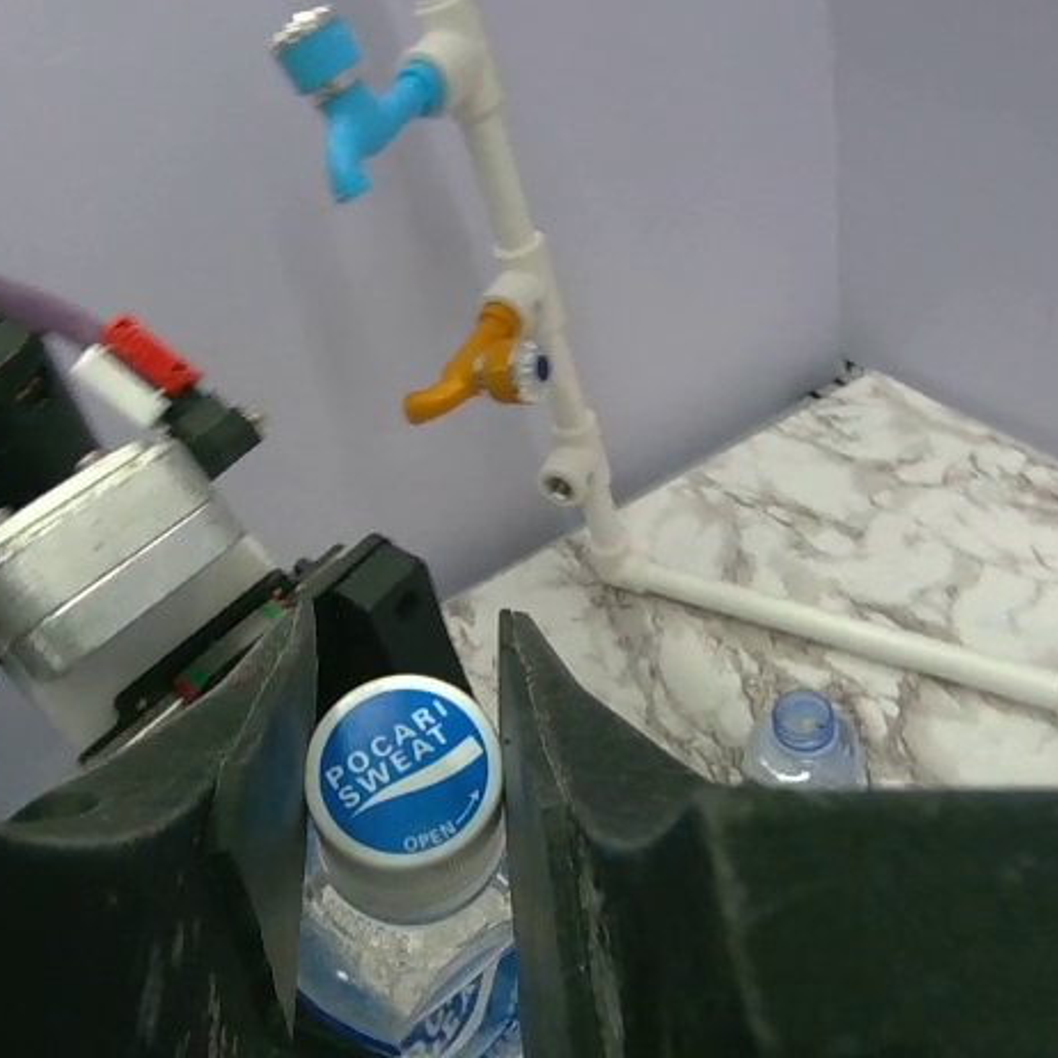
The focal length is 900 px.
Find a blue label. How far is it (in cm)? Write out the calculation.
Location: (404, 766)
Edges: (404, 690), (404, 853)
Apparent size = 853 − 690 = 163 px
True size ≈ 2.1 cm
Depth = focal length × true size / apparent size = 900 × 2.1 / 163 = 11.6 cm
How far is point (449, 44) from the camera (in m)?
0.48
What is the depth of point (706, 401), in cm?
87.9
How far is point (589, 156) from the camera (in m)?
0.69
